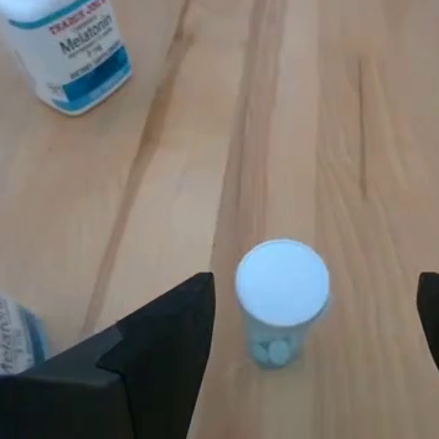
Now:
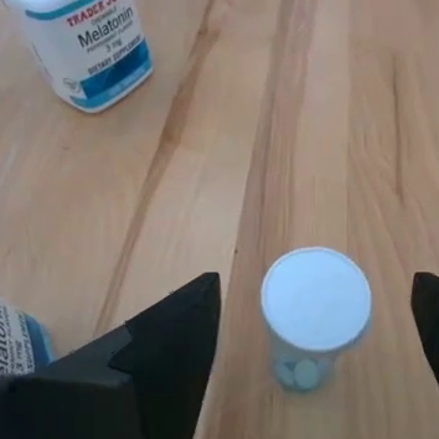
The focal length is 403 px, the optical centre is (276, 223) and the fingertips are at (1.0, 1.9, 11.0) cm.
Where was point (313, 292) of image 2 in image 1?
[280, 278]
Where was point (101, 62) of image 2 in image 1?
[82, 67]
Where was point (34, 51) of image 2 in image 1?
[16, 56]
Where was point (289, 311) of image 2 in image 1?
[261, 295]
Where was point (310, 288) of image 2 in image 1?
[277, 274]
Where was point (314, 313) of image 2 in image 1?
[281, 295]
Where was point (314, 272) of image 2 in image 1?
[282, 260]
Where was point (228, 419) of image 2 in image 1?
[210, 398]
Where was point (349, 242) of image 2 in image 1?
[316, 234]
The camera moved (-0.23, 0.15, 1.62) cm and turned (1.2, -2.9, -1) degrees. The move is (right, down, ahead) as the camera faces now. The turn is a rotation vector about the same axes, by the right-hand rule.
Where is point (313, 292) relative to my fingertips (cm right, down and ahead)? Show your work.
Match in image 1: (280, 278)
Lens distortion: small
With the camera's turn undone = (280, 278) rotated by (-1.2, 2.9, 1) degrees = (299, 287)
Parallax in x = 299 - 313 = -14 px
Pixels from centre = 299 - 276 = 23 px
Depth = (focal length * move right - pixels from centre * move ahead) / parallax = (403 * (-0.23) - 23 * 1.62) / (-14) = (-92.69 - 37.26) / (-14) = -129.95 / (-14) = 9.3 cm
Right of the camera = (x - centre x) * depth / focal length = (313 - 276) * 9.3 / 403 = 0.9 cm
Down from the camera = (y - centre y) * depth / focal length = (292 - 223) * 9.3 / 403 = 1.6 cm
From the fingertips = (right, down, depth) - fingertips = (0.9, 1.6, 9.3) - (1.0, 1.9, 11.0) = (-0.1, -0.3, -1.7) cm
Between the fingers? yes
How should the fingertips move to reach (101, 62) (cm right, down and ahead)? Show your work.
Match in image 1: (82, 67)
Lens distortion: small
With the camera's turn undone = (82, 67) rotated by (-1.2, 2.9, 1) degrees = (111, 77)
Parallax in y = 77 - 62 = 15 px
Pixels from centre = 77 - 223 = -146 px
Depth = (focal length * move down - pixels from centre * move ahead) / parallax = (403 * 0.15 - (-146) * 1.62) / 15 = (60.45 - (-236.52)) / 15 = 296.97 / 15 = 19.8 cm
Right of the camera = (x - centre x) * depth / focal length = (101 - 276) * 19.8 / 403 = -8.6 cm
Down from the camera = (y - centre y) * depth / focal length = (62 - 223) * 19.8 / 403 = -7.9 cm
From the fingertips = (right, down, depth) - fingertips = (-8.6, -7.9, 19.8) - (1.0, 1.9, 11.0) = (-9.6, -9.8, 8.8) cm
Between the fingers? no
